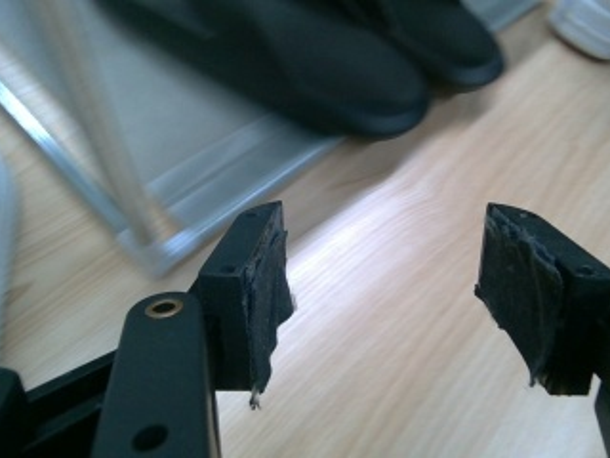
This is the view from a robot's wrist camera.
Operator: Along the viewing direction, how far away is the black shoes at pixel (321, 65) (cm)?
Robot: 25.1 centimetres
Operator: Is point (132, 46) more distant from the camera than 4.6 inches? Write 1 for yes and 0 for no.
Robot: 1
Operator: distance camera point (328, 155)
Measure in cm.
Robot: 26.6 centimetres
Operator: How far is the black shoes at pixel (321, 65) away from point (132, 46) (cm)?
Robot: 12.6 centimetres
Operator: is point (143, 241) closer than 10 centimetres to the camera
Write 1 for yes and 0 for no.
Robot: 0
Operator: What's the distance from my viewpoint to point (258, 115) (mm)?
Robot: 263 millimetres
